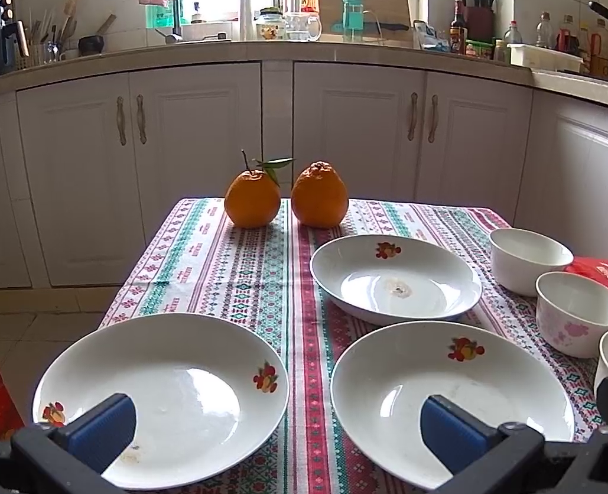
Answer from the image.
what is distance of point (256, 80) to the camera
I need it in millimeters. Reply in plain English.

Roughly 1157 mm.

What distance is point (130, 158) from the camera at, in millimeters? Reply in plain English.

1206 mm.

What's the camera's distance to point (381, 8), in millimeters? Reply in plain English.

It's roughly 1488 mm from the lens.

Identify the one closer to the camera: point (29, 152) or point (313, 343). Reply in plain English.

Point (313, 343) is closer.

Checking: how far is point (381, 8) from point (313, 343), in millimeters? Reply in plain English.

They're about 1517 mm apart.

Estimate the camera's range to point (40, 201). I need it in millimeters. Reply in plain English.

Roughly 1220 mm from the viewpoint.

Point (241, 49) — depth, in millimeters? Reply in plain English.

About 1096 mm.

